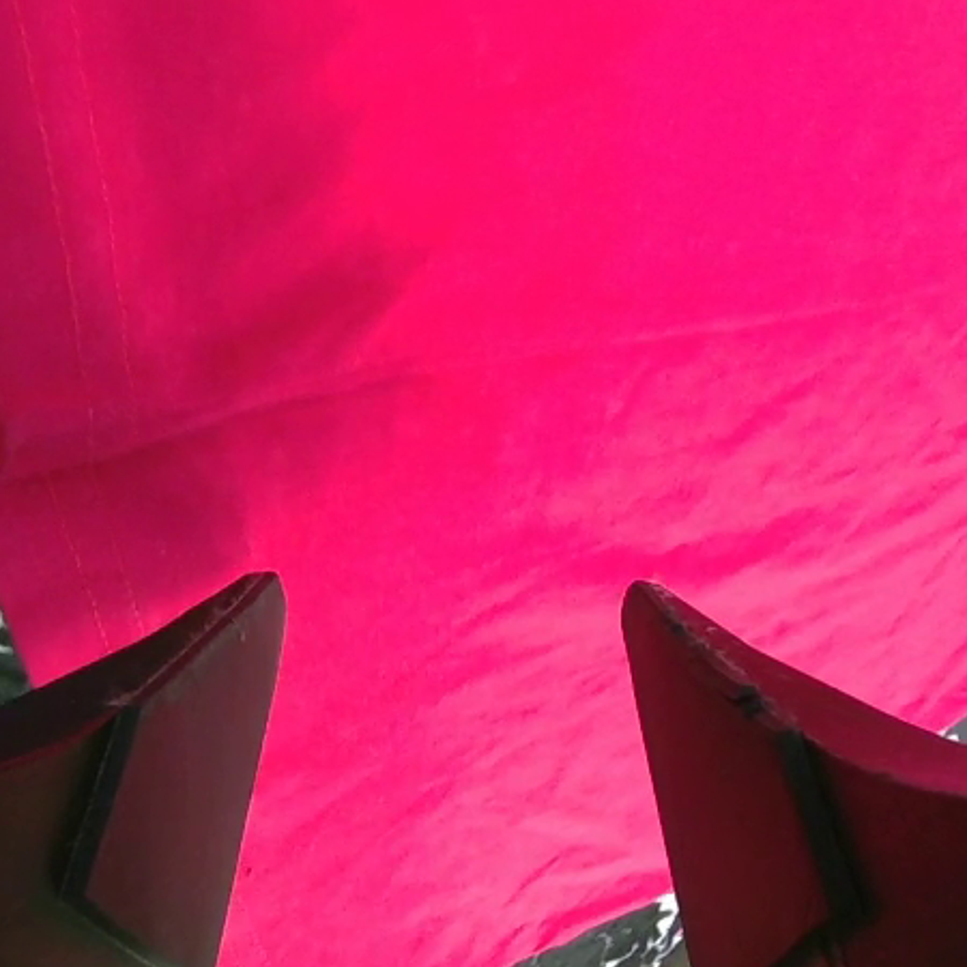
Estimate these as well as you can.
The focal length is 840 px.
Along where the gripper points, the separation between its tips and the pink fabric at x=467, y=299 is 4.4 centimeters.
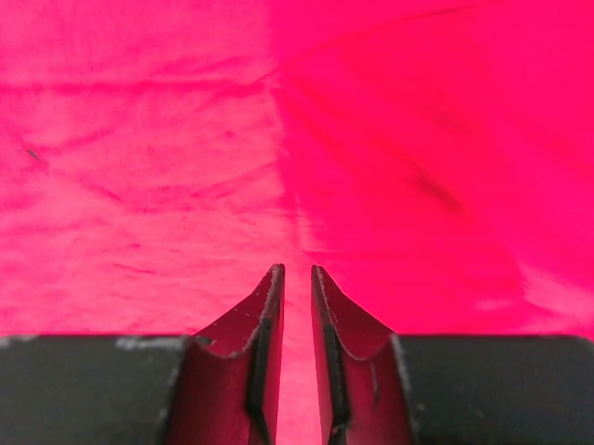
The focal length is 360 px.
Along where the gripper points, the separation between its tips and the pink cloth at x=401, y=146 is 7.5 centimeters.
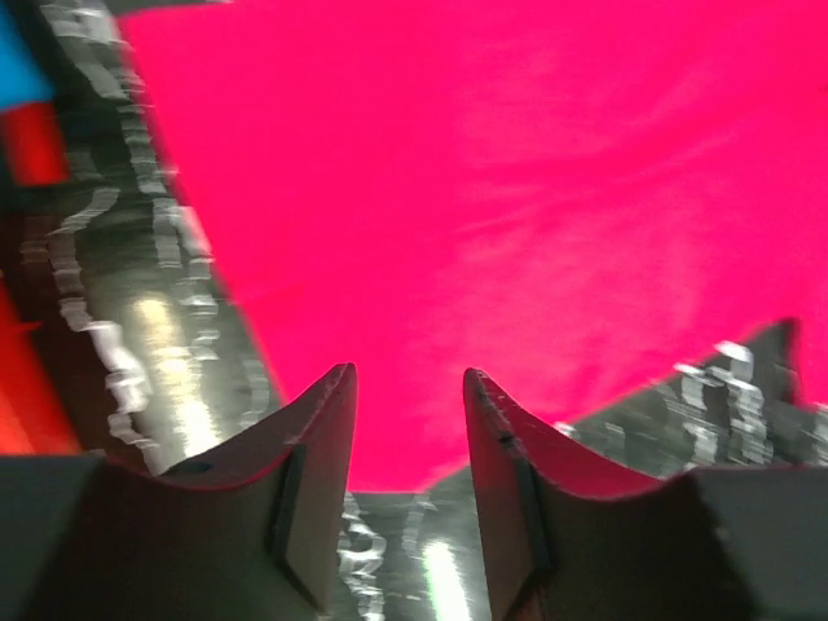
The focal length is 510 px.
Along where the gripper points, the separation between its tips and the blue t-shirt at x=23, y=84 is 11.3 centimeters.
